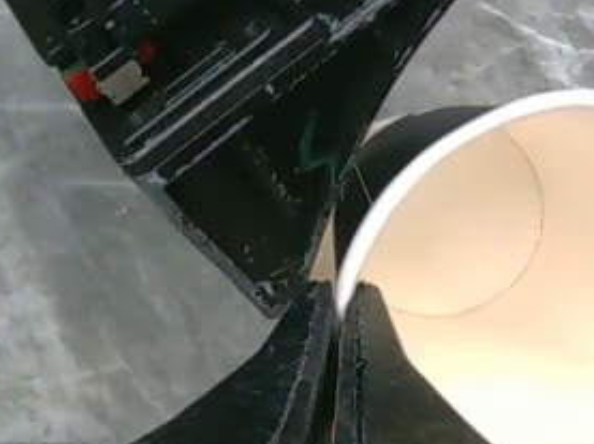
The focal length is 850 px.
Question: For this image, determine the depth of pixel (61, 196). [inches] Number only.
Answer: 13.4

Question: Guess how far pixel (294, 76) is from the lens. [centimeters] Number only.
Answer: 17.6

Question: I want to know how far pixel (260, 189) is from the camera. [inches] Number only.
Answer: 8.1

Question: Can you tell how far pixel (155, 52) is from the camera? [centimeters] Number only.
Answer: 19.1

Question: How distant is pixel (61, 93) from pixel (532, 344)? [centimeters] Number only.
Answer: 22.6

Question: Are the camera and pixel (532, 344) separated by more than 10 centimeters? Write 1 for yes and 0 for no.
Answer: 1

